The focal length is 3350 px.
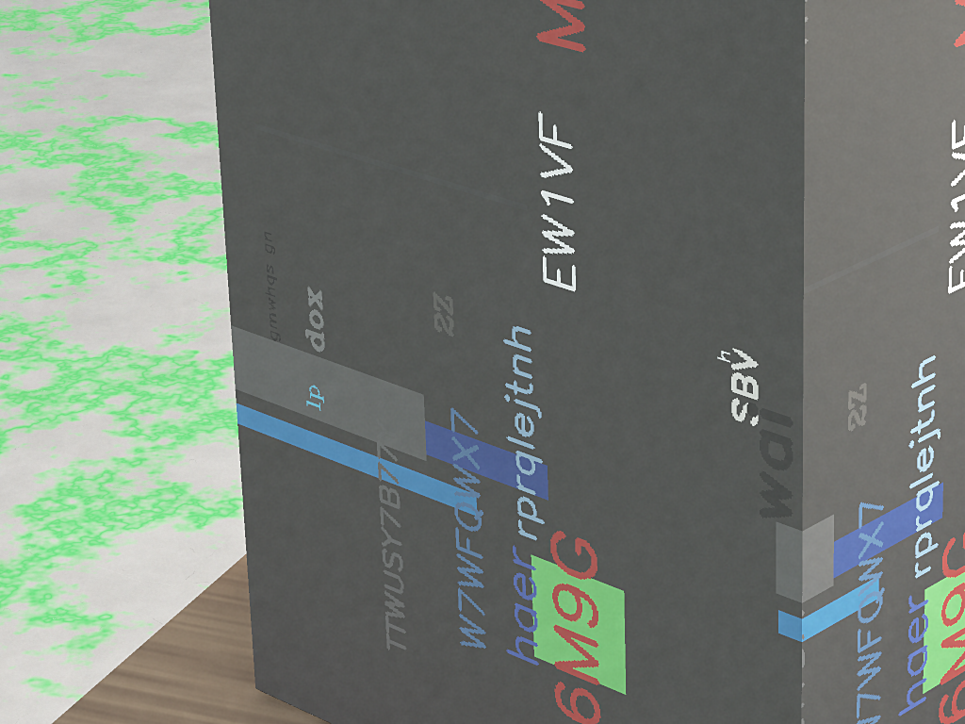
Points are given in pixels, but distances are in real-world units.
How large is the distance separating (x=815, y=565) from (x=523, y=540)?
0.078 metres

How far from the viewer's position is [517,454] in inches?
28.02

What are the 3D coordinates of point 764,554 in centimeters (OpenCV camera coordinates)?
(5.6, 3.8, 66.9)

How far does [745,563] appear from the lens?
673 millimetres

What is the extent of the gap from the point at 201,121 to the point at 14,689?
1085 mm

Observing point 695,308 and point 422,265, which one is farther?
point 422,265

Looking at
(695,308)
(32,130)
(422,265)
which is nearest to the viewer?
(695,308)

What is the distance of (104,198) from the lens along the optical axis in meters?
2.909

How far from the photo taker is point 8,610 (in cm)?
219.4

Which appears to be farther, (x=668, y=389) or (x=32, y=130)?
(x=32, y=130)

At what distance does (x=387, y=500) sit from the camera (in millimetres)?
747

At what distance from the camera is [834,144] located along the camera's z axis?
635 millimetres

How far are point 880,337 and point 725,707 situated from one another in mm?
86

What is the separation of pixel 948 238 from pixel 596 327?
73 mm

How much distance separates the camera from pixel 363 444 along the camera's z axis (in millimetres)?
747

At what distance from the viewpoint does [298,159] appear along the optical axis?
732 millimetres

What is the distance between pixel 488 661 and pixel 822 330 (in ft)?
0.439

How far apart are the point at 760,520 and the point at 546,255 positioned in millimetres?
71

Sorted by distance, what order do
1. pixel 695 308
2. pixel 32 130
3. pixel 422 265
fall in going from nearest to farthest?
pixel 695 308 → pixel 422 265 → pixel 32 130

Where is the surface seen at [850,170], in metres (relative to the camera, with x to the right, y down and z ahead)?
(0.070, -0.037, 0.641)

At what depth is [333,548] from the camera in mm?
766

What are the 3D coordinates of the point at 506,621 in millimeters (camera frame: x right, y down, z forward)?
(5, 57, 731)
